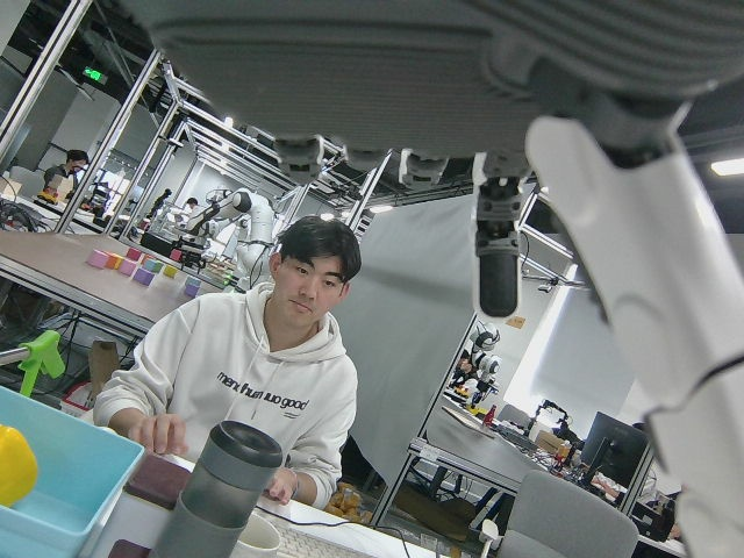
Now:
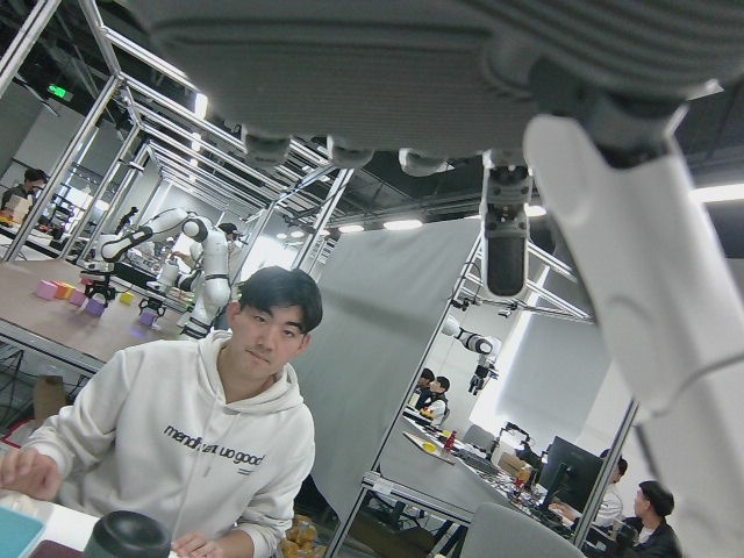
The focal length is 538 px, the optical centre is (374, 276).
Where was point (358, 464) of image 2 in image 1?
[404, 431]
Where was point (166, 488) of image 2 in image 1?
hidden
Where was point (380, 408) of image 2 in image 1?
[425, 377]
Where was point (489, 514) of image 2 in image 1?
[538, 482]
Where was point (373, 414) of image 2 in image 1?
[418, 382]
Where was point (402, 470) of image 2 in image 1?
[447, 439]
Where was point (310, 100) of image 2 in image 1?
on the gripper
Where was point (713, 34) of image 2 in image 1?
on the gripper
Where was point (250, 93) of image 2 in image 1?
on the gripper
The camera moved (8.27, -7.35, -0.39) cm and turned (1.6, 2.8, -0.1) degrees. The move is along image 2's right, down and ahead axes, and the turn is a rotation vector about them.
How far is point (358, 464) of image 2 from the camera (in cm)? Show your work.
In image 1: (404, 431)
Lens distortion: small
Without the rotation = (404, 431) rotated by (-1.6, -2.8, 0.1) degrees = (378, 447)
Parallax in x = 378 − 358 = 20 px
Pixels from centre = 378 − 374 = 4 px
Depth = (focal length × move right − pixels from centre × move ahead) / parallax = (538 × 8.27 − 4 × (-0.39)) / 20 = (4449.26 − (-1.56)) / 20 = 4450.82 / 20 = 222.5 cm
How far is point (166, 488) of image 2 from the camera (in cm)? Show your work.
In image 1: hidden, so can't triangulate
Estimated depth ≈ 115.1 cm
